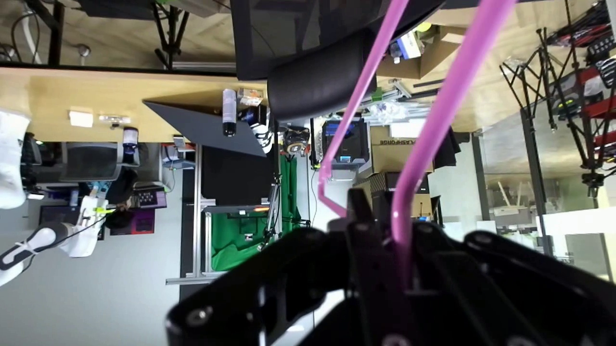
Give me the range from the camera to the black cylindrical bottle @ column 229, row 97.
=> 1365 mm.
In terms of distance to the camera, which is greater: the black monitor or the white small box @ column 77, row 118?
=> The white small box.
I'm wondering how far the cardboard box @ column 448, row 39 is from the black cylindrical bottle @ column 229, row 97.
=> 1218 mm.
